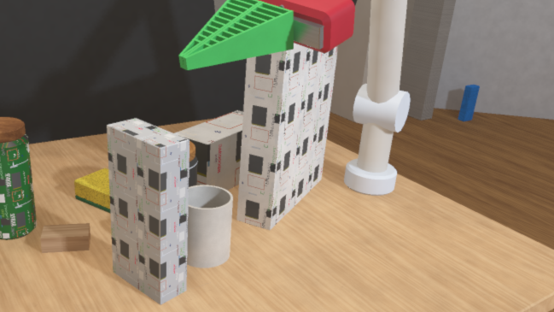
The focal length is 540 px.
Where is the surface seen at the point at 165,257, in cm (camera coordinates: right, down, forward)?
(-11.8, 10.7, 56.4)

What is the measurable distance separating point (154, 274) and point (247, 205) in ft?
0.69

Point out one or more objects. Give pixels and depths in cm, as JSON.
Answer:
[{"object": "box", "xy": [283, 131], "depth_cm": 71.6}, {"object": "mug", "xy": [208, 226], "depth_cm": 63.5}]

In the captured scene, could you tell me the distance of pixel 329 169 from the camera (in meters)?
0.98

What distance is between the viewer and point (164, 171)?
52.7 cm

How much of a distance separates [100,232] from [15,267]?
117 mm

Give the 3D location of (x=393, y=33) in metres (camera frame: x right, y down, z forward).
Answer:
(0.165, -0.173, 0.780)

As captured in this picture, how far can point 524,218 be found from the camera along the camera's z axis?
2243mm

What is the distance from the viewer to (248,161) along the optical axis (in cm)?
73.3

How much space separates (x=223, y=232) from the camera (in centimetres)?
64.9

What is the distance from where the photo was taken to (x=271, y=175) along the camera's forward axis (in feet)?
2.38

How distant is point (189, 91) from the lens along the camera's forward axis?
4.049 feet

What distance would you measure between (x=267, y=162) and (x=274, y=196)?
0.05m

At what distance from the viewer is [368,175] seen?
2.882 ft

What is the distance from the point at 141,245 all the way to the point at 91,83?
2.018 ft
